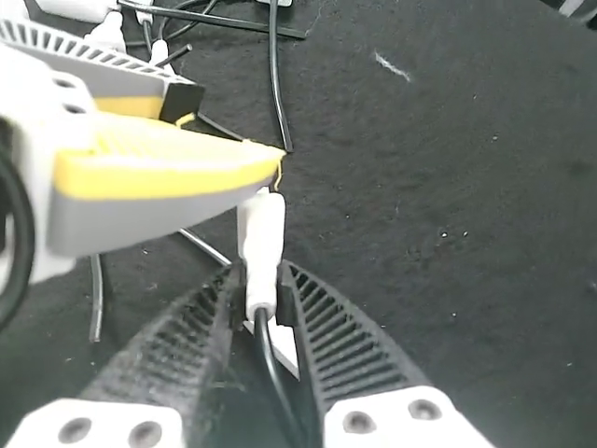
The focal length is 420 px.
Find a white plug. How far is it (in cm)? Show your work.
Position in the image: (262, 214)
Opposite edges: (239, 254), (281, 254)
Size in the image = 281 - 239 = 42 px
True size: about 1.3 cm
Distance = focal length * true size / size in the image = 420 * 1.3 / 42 = 13.0 cm
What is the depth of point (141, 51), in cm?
28.2
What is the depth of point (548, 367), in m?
0.200
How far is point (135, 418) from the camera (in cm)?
7.2
